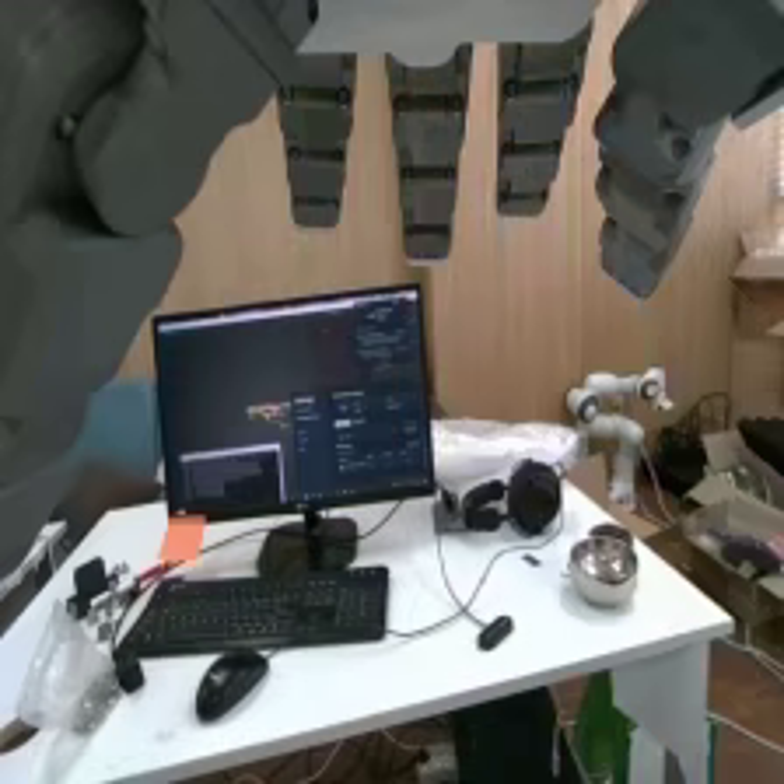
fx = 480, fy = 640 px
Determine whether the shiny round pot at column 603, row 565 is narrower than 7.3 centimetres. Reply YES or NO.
NO

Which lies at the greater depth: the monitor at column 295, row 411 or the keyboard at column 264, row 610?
Between the keyboard at column 264, row 610 and the monitor at column 295, row 411, the one that lies farther from the camera is the monitor.

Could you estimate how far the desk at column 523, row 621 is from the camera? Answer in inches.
The distance from the camera to the desk at column 523, row 621 is 30.0 inches.

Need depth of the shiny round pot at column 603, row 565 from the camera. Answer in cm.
The distance between the lens and the shiny round pot at column 603, row 565 is 78.6 centimetres.

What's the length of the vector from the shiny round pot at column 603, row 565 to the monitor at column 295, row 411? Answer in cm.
The 3D distance between the shiny round pot at column 603, row 565 and the monitor at column 295, row 411 comes to 59.6 centimetres.

